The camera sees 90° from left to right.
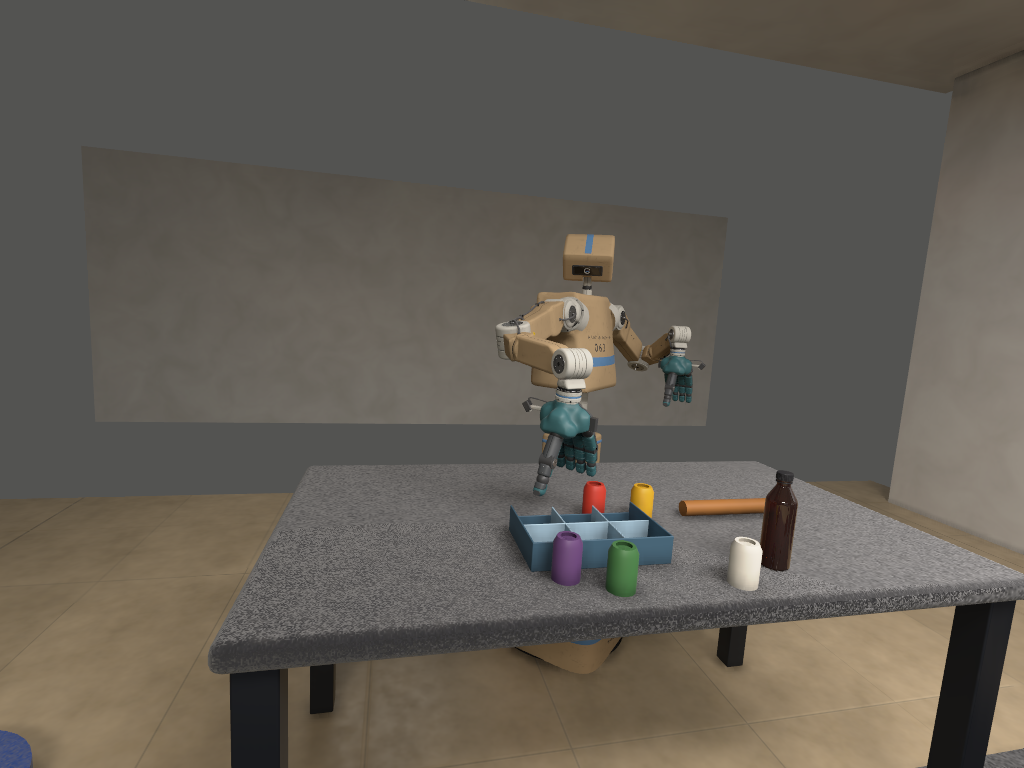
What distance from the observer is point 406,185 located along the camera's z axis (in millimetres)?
5444

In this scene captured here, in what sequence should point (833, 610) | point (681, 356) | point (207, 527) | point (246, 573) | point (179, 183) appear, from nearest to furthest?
point (833, 610) < point (681, 356) < point (246, 573) < point (207, 527) < point (179, 183)

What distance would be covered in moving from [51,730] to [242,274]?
4.494 meters

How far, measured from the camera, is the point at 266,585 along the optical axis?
899 millimetres

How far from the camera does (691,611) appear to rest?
0.906 m

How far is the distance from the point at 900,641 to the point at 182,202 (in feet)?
20.634

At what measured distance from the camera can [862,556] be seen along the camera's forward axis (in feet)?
3.783

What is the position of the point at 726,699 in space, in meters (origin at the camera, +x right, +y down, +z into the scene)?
(0.739, 1.088, 1.780)

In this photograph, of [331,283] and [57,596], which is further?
[331,283]

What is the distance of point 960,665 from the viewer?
1.157m

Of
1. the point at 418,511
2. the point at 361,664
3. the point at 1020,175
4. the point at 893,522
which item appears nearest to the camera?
the point at 418,511

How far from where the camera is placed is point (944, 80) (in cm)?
364.3

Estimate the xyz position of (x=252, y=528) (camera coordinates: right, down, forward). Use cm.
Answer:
(-146.2, 81.4, 291.0)

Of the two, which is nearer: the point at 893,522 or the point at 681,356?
the point at 893,522

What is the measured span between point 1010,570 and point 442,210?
17.425ft

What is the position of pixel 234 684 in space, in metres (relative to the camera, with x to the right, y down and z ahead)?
(-0.412, 0.446, 0.767)

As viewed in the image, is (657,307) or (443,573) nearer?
(443,573)

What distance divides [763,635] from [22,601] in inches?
120.52

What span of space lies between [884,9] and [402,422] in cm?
507.2

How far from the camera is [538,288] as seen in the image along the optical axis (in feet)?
19.400

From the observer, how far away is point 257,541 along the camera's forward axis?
2756mm

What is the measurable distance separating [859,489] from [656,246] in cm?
334.4

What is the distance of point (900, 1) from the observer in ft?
9.229
